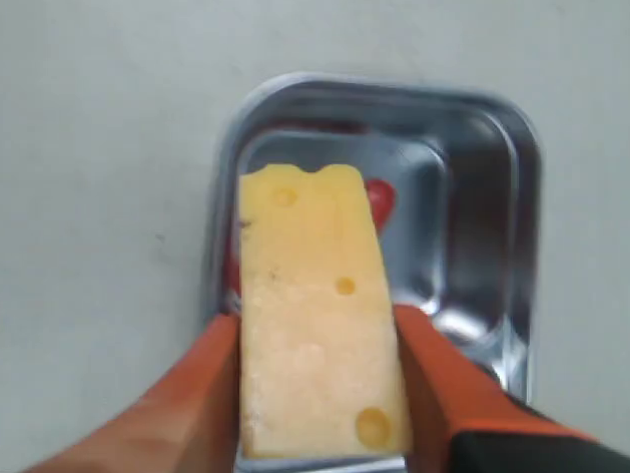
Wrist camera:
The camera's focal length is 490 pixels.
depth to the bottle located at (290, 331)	Can't see any bottle
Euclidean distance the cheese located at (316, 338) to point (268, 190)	4.0 cm
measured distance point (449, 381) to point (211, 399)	4.1 cm
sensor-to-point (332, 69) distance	25.9 cm
